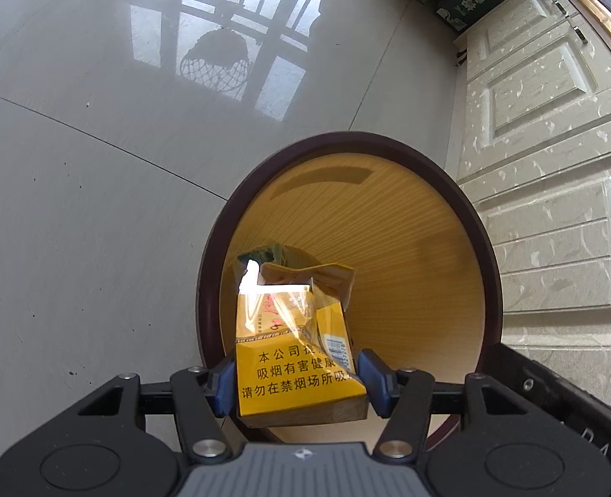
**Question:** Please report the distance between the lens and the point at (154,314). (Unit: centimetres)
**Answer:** 37.7 centimetres.

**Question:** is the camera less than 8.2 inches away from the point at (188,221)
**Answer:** No.

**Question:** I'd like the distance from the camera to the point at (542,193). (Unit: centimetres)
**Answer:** 32.4 centimetres.

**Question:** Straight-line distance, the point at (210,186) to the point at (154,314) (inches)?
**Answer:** 7.7 inches.

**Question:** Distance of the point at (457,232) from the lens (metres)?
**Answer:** 0.266 metres.

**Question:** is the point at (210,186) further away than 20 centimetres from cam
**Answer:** Yes.

